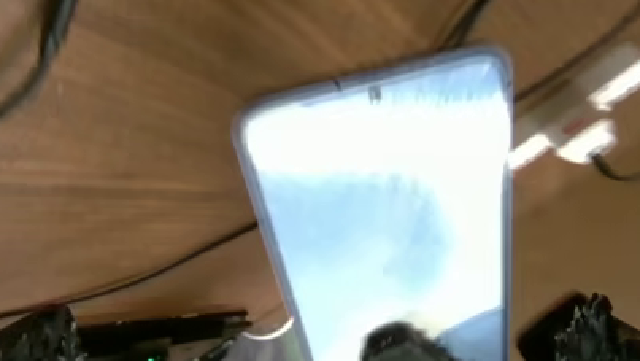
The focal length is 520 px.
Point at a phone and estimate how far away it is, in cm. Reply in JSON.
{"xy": [372, 150], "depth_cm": 13.8}
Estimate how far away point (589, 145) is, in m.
0.44
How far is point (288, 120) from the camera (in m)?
0.13
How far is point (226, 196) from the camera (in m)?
0.35
